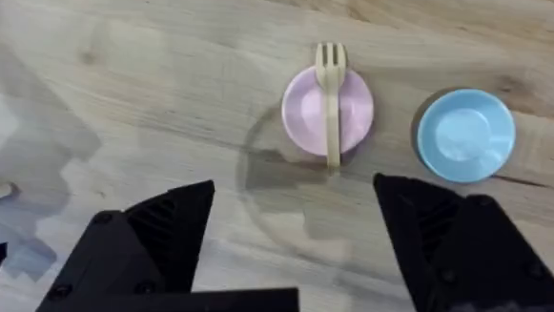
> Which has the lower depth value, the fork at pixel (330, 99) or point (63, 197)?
fork at pixel (330, 99)
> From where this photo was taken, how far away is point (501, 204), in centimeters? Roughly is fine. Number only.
30
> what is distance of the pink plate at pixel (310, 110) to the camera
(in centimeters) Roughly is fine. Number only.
31
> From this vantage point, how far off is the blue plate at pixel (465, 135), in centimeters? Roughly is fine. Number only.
29
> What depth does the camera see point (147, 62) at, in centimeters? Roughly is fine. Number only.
33
